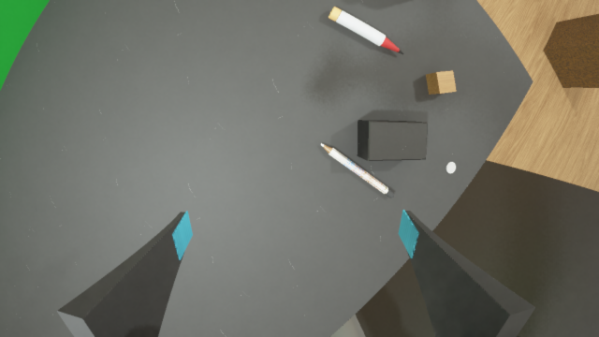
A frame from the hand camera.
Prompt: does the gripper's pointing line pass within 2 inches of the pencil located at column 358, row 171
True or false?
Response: false

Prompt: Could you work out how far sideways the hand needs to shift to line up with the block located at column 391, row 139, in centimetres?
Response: Just about 11.8 centimetres to the right.

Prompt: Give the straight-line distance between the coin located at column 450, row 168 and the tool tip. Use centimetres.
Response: It's 36.0 centimetres.

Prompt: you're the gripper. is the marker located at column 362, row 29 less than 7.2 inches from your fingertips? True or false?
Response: false

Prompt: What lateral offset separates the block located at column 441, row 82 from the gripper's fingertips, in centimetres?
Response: Looks like 19.9 centimetres to the right.

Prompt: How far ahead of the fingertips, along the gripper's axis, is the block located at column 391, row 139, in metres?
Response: 0.213 metres or so.

